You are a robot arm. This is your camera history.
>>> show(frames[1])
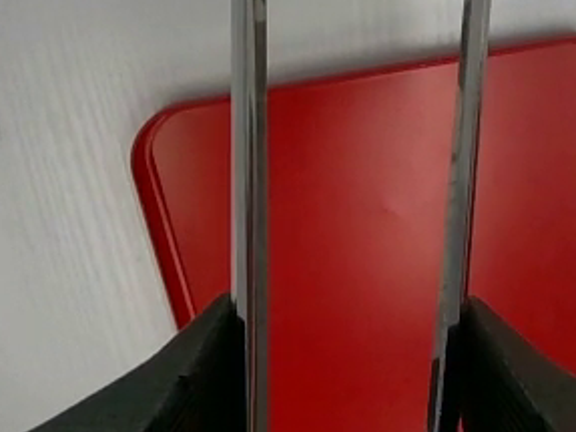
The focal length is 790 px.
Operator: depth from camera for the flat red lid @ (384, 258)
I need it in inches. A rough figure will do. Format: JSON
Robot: {"answer_in": 12}
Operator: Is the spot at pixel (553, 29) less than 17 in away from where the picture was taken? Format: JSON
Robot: {"answer": true}
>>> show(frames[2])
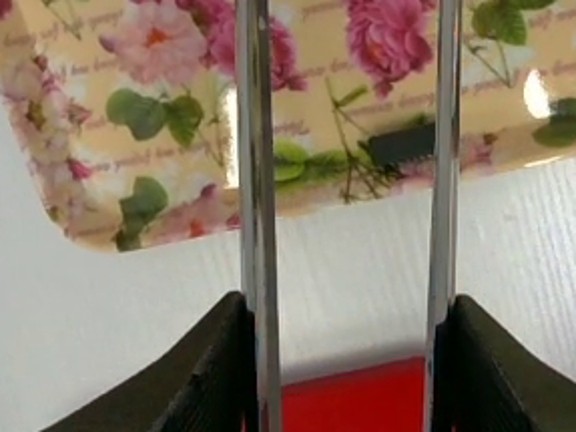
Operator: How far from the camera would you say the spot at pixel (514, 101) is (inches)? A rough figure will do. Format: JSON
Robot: {"answer_in": 10}
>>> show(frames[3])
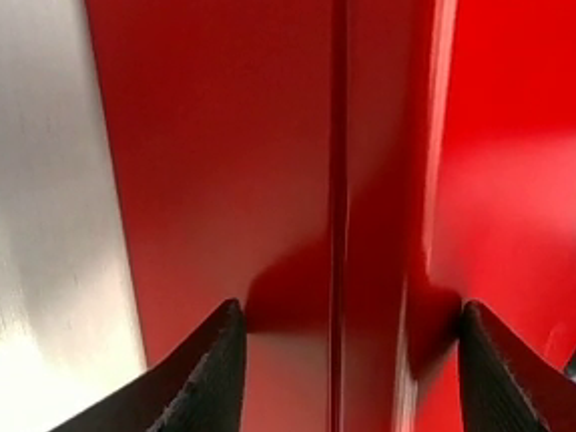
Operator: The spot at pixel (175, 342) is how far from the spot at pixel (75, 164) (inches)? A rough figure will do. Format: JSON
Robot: {"answer_in": 2}
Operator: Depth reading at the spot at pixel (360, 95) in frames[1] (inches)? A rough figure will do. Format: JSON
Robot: {"answer_in": 11}
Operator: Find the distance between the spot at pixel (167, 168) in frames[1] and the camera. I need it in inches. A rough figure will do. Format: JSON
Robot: {"answer_in": 12}
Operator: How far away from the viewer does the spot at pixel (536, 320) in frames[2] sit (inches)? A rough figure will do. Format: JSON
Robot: {"answer_in": 11}
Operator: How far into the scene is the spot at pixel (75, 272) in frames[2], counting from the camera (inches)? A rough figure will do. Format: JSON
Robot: {"answer_in": 13}
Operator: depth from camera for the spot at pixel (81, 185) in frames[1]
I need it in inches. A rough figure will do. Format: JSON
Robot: {"answer_in": 12}
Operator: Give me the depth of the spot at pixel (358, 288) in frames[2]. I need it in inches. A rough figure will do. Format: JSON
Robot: {"answer_in": 12}
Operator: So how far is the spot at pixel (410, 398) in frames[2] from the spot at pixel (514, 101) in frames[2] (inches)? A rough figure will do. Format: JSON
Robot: {"answer_in": 5}
